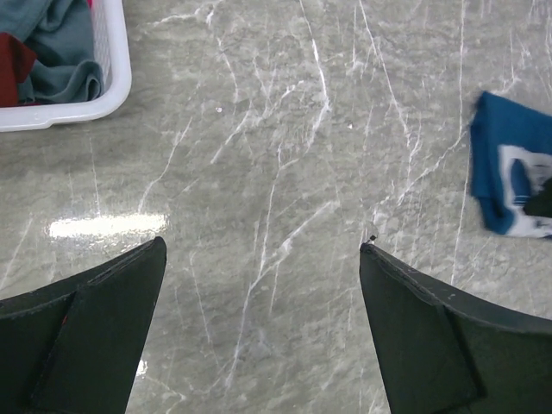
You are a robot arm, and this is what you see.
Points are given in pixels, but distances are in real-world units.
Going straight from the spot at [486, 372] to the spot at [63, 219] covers 369 millimeters.
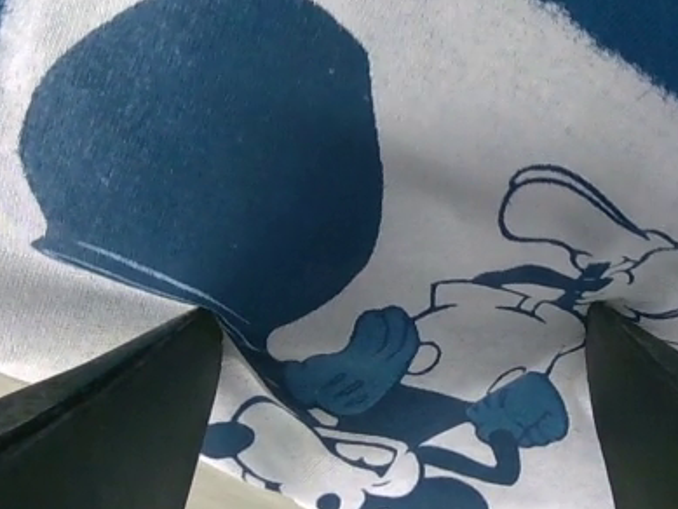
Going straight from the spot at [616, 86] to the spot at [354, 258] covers 56 millimeters.
